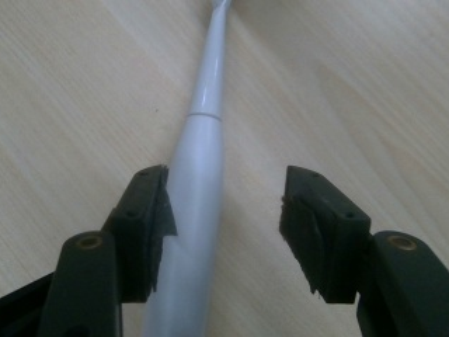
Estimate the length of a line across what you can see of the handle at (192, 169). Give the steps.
Physical size ≈ 2.0 cm
Edge pixels: (170, 166), (222, 173)
Size in the image = √((222 - 170)² + (173 - 166)²) = 52 px
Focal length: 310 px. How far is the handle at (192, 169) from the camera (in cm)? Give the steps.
Distance from the camera = focal length · physical size / size in the image = 310 · 2.0 / 52 = 11.9 cm
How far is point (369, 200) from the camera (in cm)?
15.3
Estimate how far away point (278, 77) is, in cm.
15.8
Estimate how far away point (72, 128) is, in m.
0.146
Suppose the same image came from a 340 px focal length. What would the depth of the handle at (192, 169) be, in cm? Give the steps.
Distance from the camera = focal length · physical size / size in the image = 340 · 2.0 / 52 = 13.1 cm
